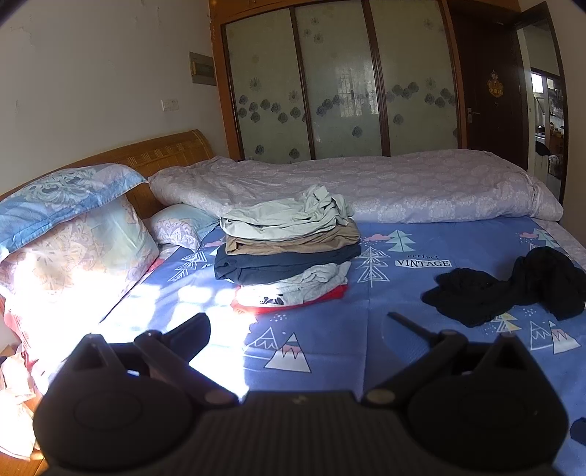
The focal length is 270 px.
How distant is pixel <529, 275> from pixel <499, 129> in centimetres? -> 227
Please estimate how far pixel <528, 208> lies from pixel <515, 195>. [centimetres] -> 9
How far back from the lens is pixel <529, 275> in centimetres? -> 47
What is the depth value of pixel <341, 182> in centimetres? -> 124
